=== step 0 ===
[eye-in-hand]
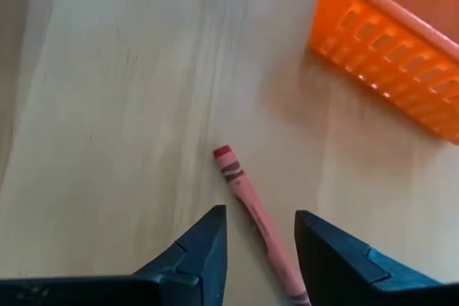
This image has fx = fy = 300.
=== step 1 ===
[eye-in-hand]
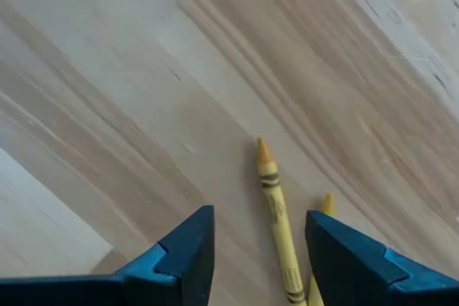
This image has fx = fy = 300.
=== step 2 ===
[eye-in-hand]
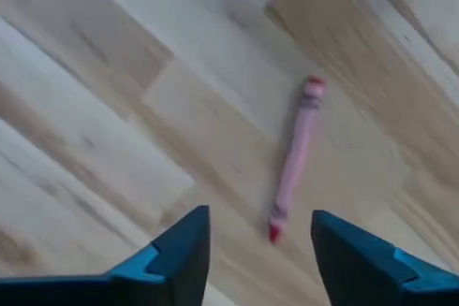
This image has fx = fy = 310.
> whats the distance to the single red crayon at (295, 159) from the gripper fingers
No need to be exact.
About 6 cm straight-line.
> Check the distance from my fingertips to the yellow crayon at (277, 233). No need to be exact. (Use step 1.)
Distance is 4 cm.
